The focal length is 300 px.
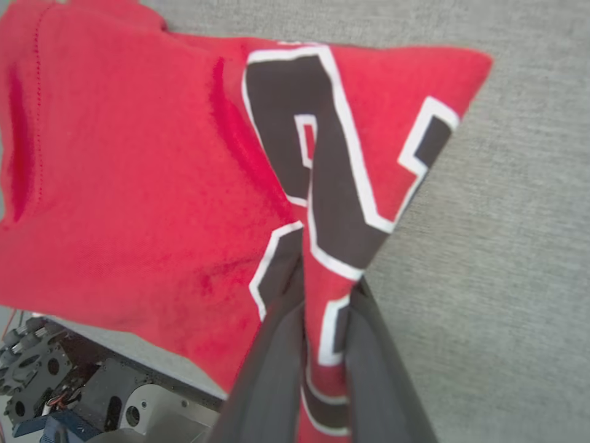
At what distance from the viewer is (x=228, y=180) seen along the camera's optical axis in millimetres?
139

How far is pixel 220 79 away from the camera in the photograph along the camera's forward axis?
136mm

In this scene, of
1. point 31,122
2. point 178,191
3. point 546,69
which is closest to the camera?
point 546,69

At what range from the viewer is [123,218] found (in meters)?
0.160

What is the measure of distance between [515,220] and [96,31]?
0.689 ft

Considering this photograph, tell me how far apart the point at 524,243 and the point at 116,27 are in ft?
0.675

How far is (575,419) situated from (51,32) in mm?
304

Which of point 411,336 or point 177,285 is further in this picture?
point 177,285

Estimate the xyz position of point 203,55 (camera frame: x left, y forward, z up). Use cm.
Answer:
(4.1, 13.6, 7.5)

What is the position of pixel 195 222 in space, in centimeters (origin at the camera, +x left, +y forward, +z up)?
(4.8, 14.7, 0.0)

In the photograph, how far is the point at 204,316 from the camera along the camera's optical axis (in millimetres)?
150

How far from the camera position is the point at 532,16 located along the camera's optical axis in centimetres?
11.0

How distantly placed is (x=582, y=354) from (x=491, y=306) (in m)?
0.038

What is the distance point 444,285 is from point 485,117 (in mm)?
70

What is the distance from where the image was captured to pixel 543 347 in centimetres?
11.1

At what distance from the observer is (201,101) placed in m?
0.137

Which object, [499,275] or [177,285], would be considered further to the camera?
[177,285]

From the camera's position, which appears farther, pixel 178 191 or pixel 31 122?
pixel 31 122

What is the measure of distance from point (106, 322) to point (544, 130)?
0.228m

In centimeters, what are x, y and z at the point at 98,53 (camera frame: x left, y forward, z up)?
(9.8, 15.1, 8.4)

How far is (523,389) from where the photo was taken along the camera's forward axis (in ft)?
0.373

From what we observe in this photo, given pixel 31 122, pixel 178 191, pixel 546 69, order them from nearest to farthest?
pixel 546 69 → pixel 178 191 → pixel 31 122

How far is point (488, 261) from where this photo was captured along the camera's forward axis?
0.380 ft
